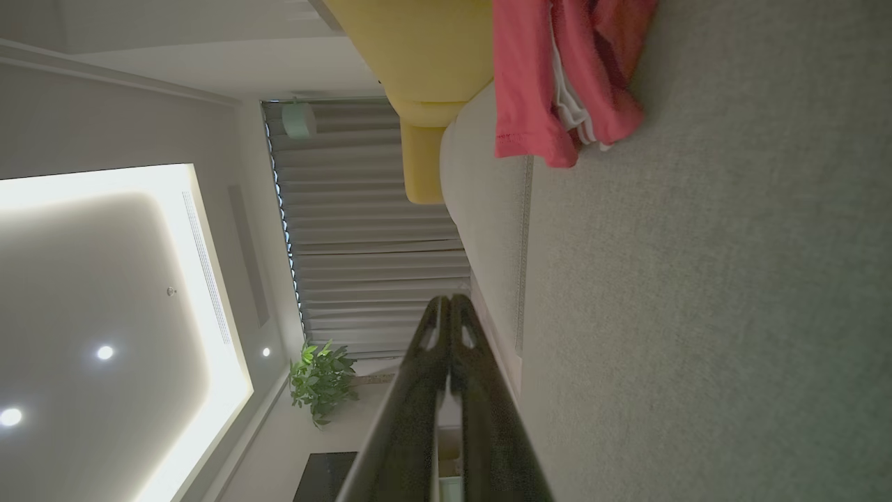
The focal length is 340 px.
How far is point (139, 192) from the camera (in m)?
2.191
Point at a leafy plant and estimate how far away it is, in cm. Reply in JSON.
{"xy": [320, 375], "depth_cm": 333.5}
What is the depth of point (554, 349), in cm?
29.2
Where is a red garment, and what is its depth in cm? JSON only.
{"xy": [599, 33], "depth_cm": 15.1}
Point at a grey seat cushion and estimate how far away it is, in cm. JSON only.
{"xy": [484, 180], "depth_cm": 68.4}
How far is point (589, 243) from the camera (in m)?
0.223
